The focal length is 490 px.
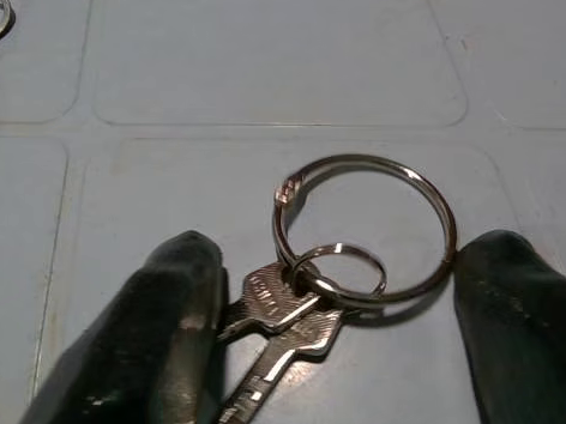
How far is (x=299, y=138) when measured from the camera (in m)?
0.12

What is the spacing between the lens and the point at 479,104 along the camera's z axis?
0.414 feet

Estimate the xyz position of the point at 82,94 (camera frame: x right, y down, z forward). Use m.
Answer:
(-0.055, -0.032, 0.133)

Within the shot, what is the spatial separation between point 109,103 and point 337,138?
6.2 cm

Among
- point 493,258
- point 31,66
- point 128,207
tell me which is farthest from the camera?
point 31,66

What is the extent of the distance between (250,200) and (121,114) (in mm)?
45

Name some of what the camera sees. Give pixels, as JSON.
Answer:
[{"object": "key ring", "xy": [365, 228]}]

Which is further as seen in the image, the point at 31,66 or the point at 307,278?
the point at 31,66

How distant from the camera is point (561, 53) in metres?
0.14

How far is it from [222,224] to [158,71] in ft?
0.18

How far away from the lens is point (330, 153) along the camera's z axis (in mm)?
119

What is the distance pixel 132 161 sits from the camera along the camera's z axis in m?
0.12

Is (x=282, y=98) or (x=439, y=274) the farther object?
(x=282, y=98)

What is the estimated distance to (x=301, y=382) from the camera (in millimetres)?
94

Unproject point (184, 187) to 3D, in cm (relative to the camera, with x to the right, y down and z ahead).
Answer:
(-2.3, -0.6, 11.5)

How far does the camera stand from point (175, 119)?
0.416 ft

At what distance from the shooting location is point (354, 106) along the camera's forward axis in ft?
0.42

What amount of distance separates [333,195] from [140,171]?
0.05m
